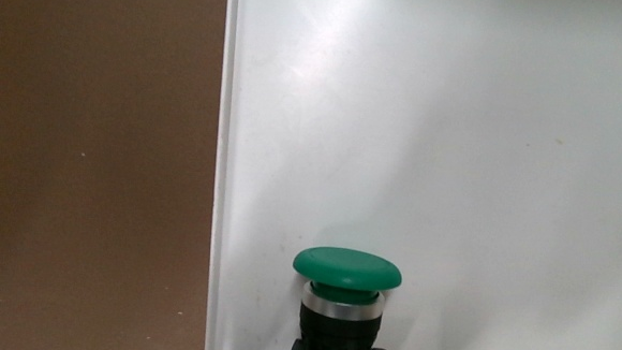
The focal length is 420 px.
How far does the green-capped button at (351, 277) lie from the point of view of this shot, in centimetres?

Approx. 13.5 cm

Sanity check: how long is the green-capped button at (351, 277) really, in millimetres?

Approx. 36 mm

